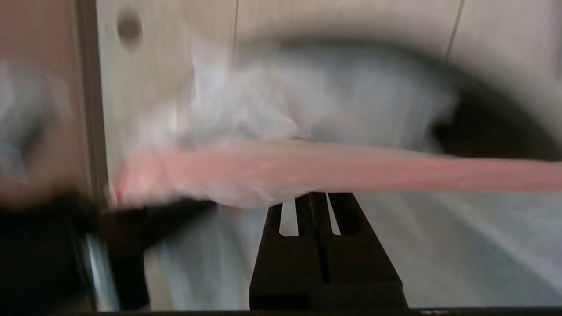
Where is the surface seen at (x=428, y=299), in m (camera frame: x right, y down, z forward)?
(0.221, 0.213, 0.421)

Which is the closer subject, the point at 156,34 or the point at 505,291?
the point at 505,291

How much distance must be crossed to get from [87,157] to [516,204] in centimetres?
72.9

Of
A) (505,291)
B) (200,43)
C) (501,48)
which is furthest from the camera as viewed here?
(200,43)

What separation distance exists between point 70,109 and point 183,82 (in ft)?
0.74

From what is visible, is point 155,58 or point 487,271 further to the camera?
point 155,58

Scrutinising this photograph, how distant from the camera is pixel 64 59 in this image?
494 millimetres

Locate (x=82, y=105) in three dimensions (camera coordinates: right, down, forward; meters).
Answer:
(-0.384, -0.102, 0.539)

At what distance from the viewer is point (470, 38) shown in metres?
0.33

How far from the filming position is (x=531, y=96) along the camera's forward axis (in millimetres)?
321

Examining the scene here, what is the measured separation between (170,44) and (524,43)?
0.50 metres

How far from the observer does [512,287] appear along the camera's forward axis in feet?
1.23

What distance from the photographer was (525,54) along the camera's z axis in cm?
31.4

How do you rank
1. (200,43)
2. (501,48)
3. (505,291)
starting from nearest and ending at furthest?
1. (501,48)
2. (505,291)
3. (200,43)

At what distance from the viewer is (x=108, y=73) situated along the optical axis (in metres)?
0.54

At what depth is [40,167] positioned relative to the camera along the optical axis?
19.75 inches

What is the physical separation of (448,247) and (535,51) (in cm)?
26.3

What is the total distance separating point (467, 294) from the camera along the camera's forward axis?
1.308 ft

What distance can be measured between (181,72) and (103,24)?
0.619 feet

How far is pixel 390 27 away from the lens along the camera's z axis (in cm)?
35.9

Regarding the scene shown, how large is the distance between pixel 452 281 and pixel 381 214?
0.14 meters

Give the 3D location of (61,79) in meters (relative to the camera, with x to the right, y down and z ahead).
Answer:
(-0.392, -0.141, 0.497)
